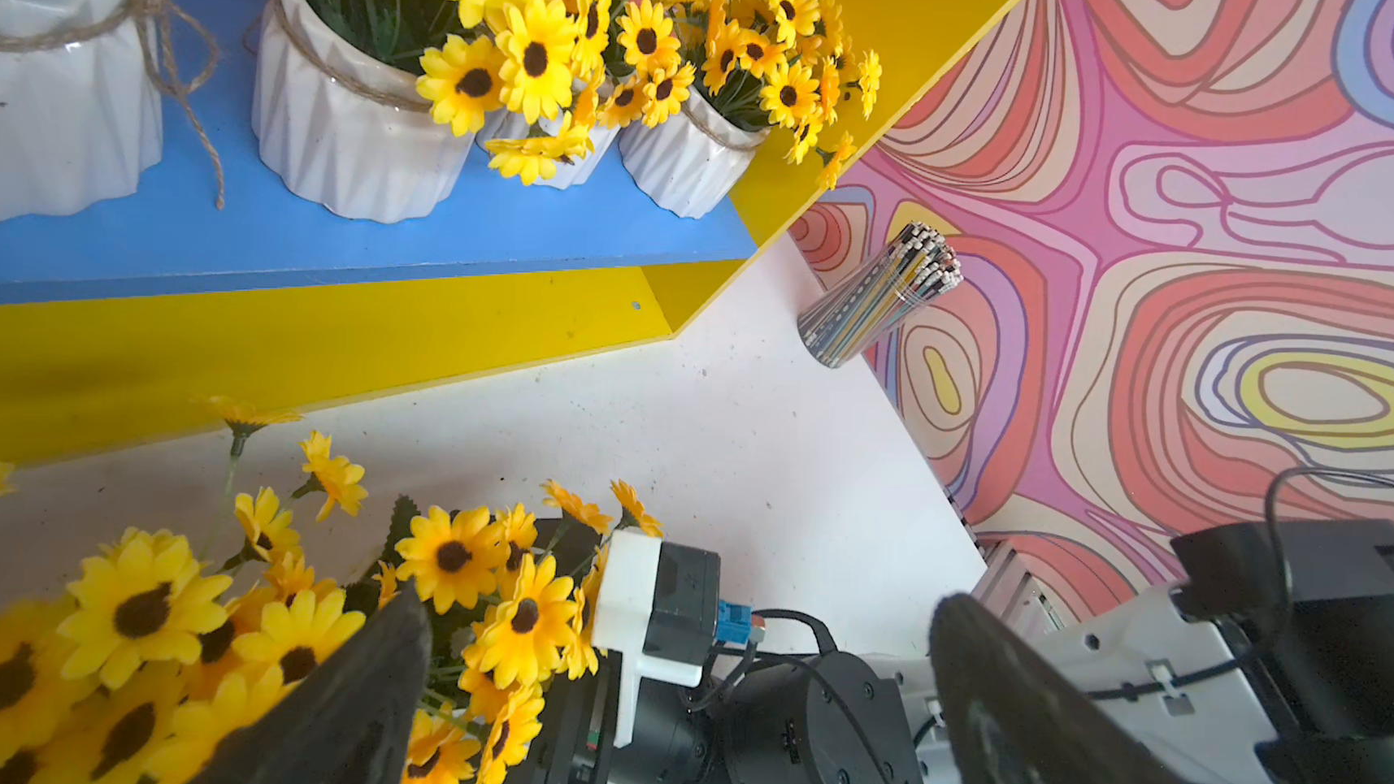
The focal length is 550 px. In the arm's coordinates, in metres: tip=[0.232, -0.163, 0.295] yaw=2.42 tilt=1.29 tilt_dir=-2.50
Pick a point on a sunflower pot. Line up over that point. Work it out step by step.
Sunflower pot: at (366, 157)
Where the gripper would land: (343, 774)
Offset right in the image ≈ -0.095 m (measured parallel to the ground, though from here the point appears right of the landing spot)
Offset up in the image ≈ 0.178 m
Image right, in the arm's axes = (cos(yaw), sin(yaw)) = (cos(2.42), sin(2.42)) = (-0.751, 0.661)
Image up, in the arm's axes = (-sin(yaw), cos(yaw)) = (-0.661, -0.751)
Move = offset right * image right + offset up * image up = -0.095 * (-0.751, 0.661) + 0.178 * (-0.661, -0.751) = (-0.046, -0.196) m
Goal = tip + move = (0.232, -0.163) + (-0.046, -0.196) = (0.186, -0.359) m
Length of the move = sqrt((-0.046)^2 + (-0.196)^2) = 0.201 m
Lined up already (within 0.02 m)? 0.201 >= 0.02, so no
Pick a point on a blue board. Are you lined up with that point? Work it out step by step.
Blue board: at (149, 242)
Where the gripper would land: (343, 774)
Offset right in the image ≈ -0.147 m
Offset up in the image ≈ 0.131 m
Image right, in the arm's axes = (cos(yaw), sin(yaw)) = (cos(2.42), sin(2.42)) = (-0.751, 0.661)
Image up, in the arm's axes = (-sin(yaw), cos(yaw)) = (-0.661, -0.751)
Move = offset right * image right + offset up * image up = -0.147 * (-0.751, 0.661) + 0.131 * (-0.661, -0.751) = (0.024, -0.196) m
Goal = tip + move = (0.232, -0.163) + (0.024, -0.196) = (0.256, -0.359) m
Length of the move = sqrt(0.024^2 + (-0.196)^2) = 0.197 m
Lined up (within 0.02 m)? 0.197 >= 0.02, so no
